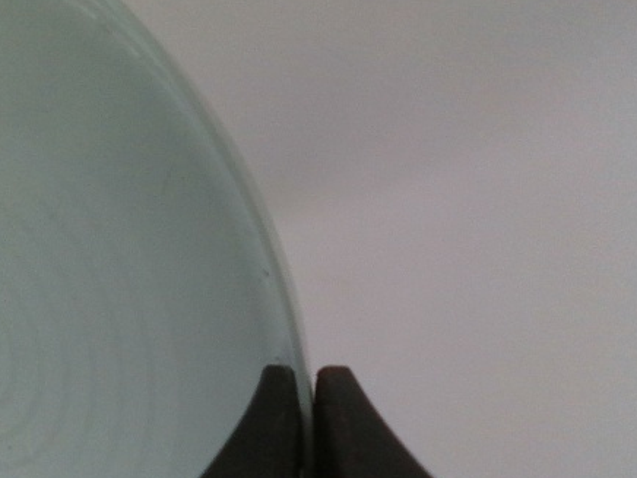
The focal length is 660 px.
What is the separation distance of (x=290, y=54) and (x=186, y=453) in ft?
0.559

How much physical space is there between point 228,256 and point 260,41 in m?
0.150

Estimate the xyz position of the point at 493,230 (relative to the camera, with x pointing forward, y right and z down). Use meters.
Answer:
(0.249, 0.064, -0.003)

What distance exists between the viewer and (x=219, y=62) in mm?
277

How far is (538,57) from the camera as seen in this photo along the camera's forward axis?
0.248 meters

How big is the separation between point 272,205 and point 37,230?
125mm

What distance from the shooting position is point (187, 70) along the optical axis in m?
0.280

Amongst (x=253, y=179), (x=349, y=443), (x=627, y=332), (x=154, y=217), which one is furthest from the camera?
(x=253, y=179)

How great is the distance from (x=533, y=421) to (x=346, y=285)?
83 mm

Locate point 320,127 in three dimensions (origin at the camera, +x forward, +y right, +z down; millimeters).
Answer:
(264, 1, -44)

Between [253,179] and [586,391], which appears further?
[253,179]

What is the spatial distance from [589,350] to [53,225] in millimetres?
186

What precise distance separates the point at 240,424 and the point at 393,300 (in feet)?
0.552

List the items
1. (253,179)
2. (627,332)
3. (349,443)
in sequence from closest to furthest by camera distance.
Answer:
(349,443), (627,332), (253,179)

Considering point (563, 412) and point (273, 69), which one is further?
point (273, 69)

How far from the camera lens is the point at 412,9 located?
0.846 ft

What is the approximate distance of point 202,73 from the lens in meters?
0.279

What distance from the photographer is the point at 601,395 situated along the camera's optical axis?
0.241 meters

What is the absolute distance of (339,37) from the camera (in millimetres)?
264

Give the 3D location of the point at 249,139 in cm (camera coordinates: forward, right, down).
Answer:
(27.0, -2.8, -4.1)

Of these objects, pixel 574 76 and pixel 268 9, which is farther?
pixel 268 9

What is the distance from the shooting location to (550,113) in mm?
246

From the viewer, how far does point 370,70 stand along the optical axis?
10.27 inches
